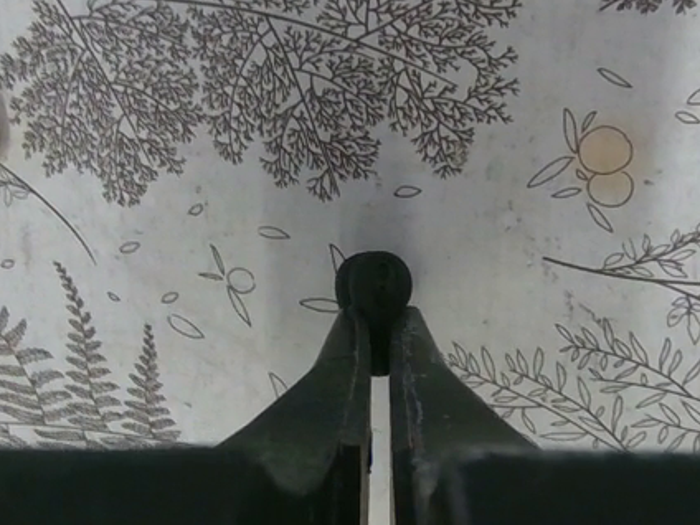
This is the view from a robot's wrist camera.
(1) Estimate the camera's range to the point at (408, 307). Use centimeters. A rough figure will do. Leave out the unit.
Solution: 15
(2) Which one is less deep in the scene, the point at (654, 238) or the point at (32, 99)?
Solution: point at (654, 238)
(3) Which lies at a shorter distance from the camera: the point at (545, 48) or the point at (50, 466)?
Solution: point at (50, 466)
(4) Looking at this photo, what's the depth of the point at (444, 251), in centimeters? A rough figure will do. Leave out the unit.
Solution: 15
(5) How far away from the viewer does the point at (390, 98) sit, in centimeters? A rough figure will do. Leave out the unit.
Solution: 15
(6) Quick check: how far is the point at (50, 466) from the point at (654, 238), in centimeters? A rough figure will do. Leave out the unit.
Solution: 13
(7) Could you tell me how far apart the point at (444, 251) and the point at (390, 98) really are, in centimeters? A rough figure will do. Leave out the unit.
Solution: 3
